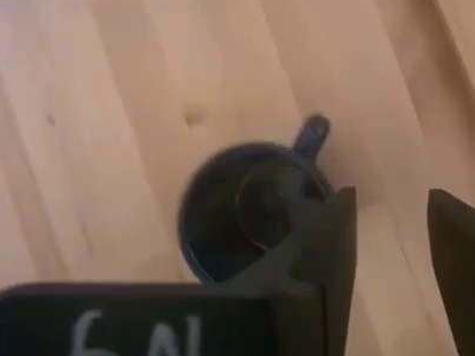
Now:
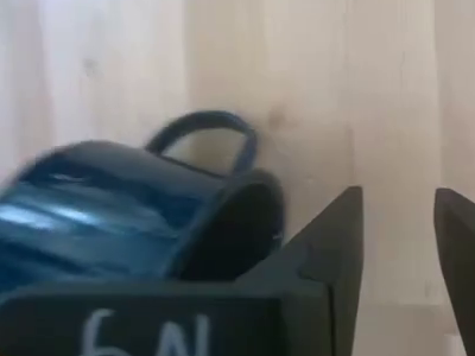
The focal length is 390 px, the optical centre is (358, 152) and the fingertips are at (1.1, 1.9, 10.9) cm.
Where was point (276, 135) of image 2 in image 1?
[193, 126]
